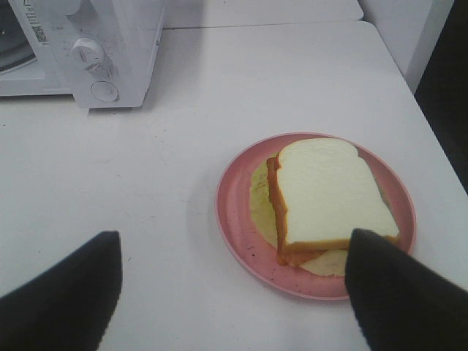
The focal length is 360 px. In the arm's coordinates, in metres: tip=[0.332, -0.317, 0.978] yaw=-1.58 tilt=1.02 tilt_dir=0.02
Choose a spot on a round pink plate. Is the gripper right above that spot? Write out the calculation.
Round pink plate: pixel (238, 212)
Going straight down, the gripper lands: below the image
Error right in the image ≈ 0.001 m
Error up in the image ≈ 0.156 m
Image right, in the arm's axes = (cos(yaw), sin(yaw)) = (cos(-1.58), sin(-1.58)) = (-0.009, -1.000)
Image up, in the arm's axes = (-sin(yaw), cos(yaw)) = (1.000, -0.009)
Move = error right · image right + error up · image up = 0.001 · (-0.009, -1.000) + 0.156 · (1.000, -0.009) = (0.156, -0.002) m
New position = tip + move = (0.332, -0.317) + (0.156, -0.002) = (0.488, -0.319) m
Distance to move = √(0.156² + (-0.002)²) = 0.156 m
Lined up (within 0.02 m)? 0.156 ≥ 0.02, so no
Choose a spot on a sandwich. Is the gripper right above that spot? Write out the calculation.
Sandwich: pixel (333, 194)
Going straight down, the gripper lands: below the image
Error right in the image ≈ 0.098 m
Error up in the image ≈ 0.150 m
Image right, in the arm's axes = (cos(yaw), sin(yaw)) = (cos(-1.58), sin(-1.58)) = (-0.009, -1.000)
Image up, in the arm's axes = (-sin(yaw), cos(yaw)) = (1.000, -0.009)
Move = error right · image right + error up · image up = 0.098 · (-0.009, -1.000) + 0.150 · (1.000, -0.009) = (0.149, -0.099) m
New position = tip + move = (0.332, -0.317) + (0.149, -0.099) = (0.481, -0.416) m
Distance to move = √(0.149² + (-0.099)²) = 0.179 m
Lined up (within 0.02 m)? 0.179 ≥ 0.02, so no
